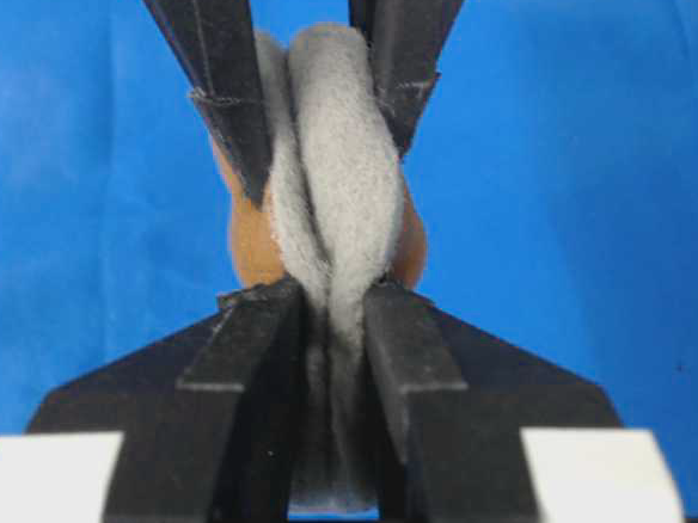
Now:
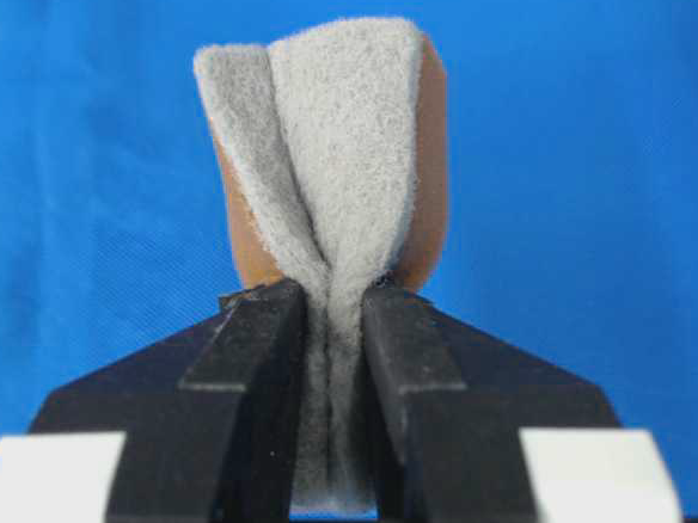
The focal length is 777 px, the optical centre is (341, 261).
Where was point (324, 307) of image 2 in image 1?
moved
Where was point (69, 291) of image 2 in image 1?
hidden
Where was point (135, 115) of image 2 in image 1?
[169, 222]
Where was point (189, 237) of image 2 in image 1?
hidden
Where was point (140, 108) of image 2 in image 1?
[173, 216]
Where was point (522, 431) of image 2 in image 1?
on the gripper
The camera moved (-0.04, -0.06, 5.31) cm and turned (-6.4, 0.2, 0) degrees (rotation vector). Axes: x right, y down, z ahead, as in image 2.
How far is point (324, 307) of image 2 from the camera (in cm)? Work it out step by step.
In image 1: it moved, so can't triangulate
Estimated depth ≈ 14.6 cm
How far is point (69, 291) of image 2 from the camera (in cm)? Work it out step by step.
In image 1: hidden, so can't triangulate
Estimated depth ≈ 28.0 cm
